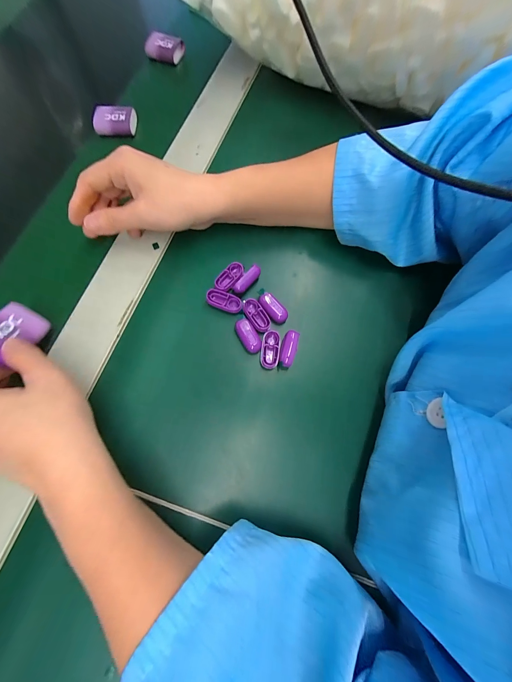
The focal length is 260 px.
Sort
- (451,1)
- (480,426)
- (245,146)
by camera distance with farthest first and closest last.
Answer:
(245,146) → (451,1) → (480,426)

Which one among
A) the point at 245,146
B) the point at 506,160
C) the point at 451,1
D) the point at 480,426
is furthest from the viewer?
the point at 245,146

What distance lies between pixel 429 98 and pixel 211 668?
1.584 ft

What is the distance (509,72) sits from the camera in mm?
188

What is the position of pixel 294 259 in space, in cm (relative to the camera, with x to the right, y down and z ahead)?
(4.0, -8.6, 27.9)

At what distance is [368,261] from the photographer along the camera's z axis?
27.2cm

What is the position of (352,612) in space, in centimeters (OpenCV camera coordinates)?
(5.6, 15.6, 15.2)

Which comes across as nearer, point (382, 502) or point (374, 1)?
point (382, 502)

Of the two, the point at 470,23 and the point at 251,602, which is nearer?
the point at 251,602

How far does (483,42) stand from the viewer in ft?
0.715

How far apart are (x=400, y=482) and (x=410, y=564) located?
0.047 m

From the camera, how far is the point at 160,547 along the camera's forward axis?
0.157 m

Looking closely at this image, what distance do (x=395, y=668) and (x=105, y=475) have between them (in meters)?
0.189

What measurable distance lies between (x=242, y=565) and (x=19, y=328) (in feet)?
0.791

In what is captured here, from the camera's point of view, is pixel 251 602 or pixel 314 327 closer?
pixel 251 602

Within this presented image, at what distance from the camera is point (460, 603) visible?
107 millimetres

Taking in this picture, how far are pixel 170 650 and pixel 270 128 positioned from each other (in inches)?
18.40

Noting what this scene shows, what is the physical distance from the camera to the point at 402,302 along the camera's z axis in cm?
26.9

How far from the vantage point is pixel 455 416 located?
15.3cm

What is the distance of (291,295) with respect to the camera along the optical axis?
29.2 centimetres

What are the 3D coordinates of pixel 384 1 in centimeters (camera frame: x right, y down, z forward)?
(10.7, -28.1, 21.9)

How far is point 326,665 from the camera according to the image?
13.6 cm

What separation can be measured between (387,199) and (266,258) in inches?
4.67
